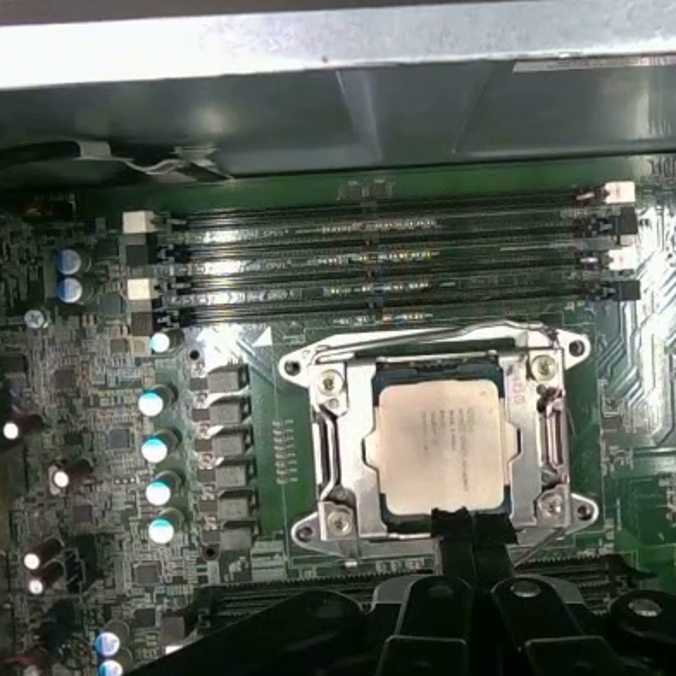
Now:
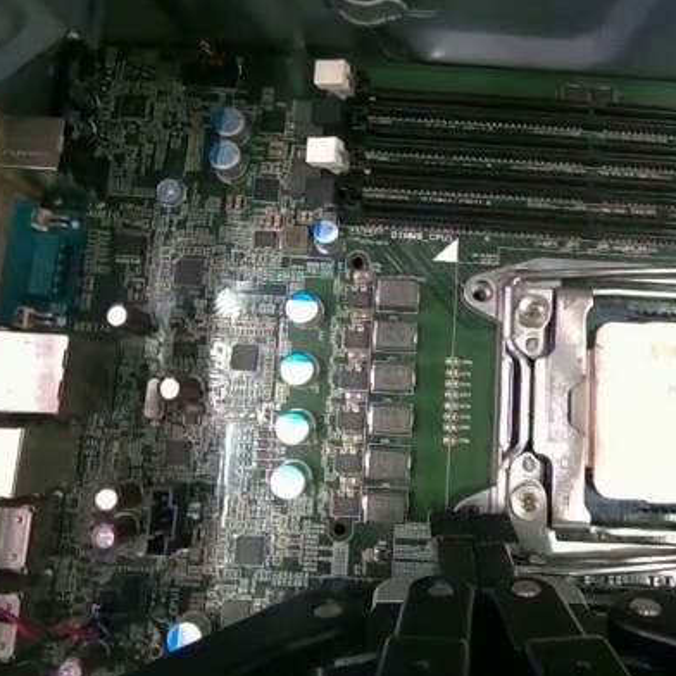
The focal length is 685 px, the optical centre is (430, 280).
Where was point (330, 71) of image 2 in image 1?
[134, 222]
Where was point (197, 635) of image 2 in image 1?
[116, 640]
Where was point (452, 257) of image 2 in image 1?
[268, 341]
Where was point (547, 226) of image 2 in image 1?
[341, 307]
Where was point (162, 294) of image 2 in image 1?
[48, 398]
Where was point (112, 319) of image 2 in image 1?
[8, 434]
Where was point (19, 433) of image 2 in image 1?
out of view
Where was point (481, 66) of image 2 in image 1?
[274, 174]
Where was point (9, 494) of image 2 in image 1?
out of view
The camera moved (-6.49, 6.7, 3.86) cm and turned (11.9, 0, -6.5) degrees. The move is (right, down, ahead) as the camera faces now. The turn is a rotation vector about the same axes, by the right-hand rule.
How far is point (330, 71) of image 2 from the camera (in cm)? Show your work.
Same point in image 1: (134, 222)
Lens distortion: small
Corrected for the turn = (134, 222) rotated by (-11.9, 0, 6.5) degrees = (135, 331)
Shift in y = 331 − 71 = 260 px
Pixels from centre = 331 − 280 = 51 px
Depth = (focal length × move down − pixels from centre × move ahead) / shift = (685 × 6.7 − 51 × 3.86) / 260 = (4589.5 − 196.86) / 260 = 4392.64 / 260 = 16.9 cm
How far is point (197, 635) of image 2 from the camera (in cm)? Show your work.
Same point in image 1: (116, 640)
Lens distortion: small
Corrected for the turn = (116, 640) rotated by (-11.9, 0, 6.5) degrees = (18, 800)
Shift in x = 18 − 197 = -179 px
Pixels from centre = 18 − 430 = -412 px
Depth = (focal length × move right − pixels from centre × move ahead) / shift = (685 × (-6.49) − (-412) × 3.86) / (-179) = (-4445.65 − (-1590.32)) / (-179) = -2855.33 / (-179) = 16.0 cm
